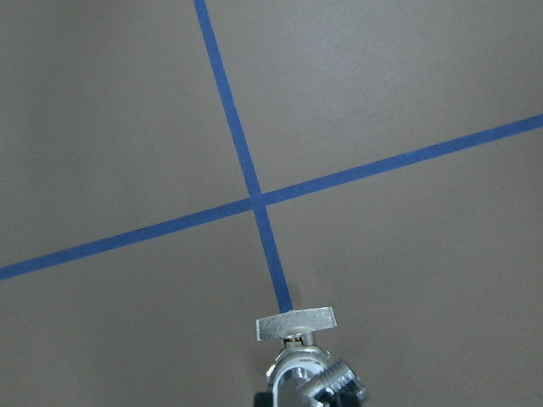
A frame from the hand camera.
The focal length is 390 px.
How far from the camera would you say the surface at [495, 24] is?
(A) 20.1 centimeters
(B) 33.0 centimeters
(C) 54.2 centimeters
(B)
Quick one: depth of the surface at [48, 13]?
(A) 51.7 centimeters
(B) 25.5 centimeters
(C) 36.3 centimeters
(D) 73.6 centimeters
(C)
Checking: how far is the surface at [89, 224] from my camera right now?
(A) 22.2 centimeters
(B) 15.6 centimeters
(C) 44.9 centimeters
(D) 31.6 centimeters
(D)
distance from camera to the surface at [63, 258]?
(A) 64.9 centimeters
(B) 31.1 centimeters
(B)
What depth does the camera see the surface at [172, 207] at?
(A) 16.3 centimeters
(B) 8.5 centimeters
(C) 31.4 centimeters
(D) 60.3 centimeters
(C)
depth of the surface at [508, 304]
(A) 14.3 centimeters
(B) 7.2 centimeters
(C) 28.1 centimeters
(C)
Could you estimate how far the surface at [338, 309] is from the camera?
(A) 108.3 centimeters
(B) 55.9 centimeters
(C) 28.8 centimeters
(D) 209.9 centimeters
(C)
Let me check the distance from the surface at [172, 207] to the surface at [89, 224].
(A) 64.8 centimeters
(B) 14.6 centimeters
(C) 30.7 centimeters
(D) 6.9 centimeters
(D)
